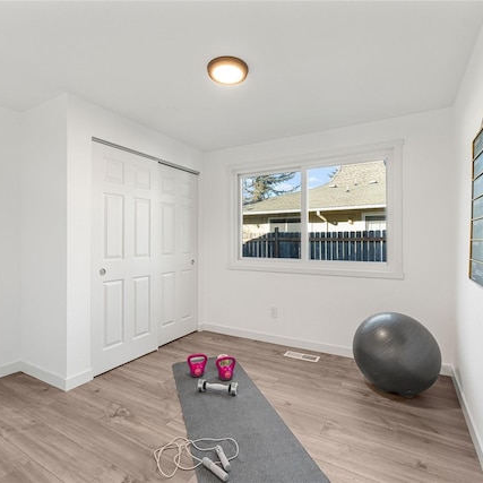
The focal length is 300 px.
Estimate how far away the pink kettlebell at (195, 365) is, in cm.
268.9
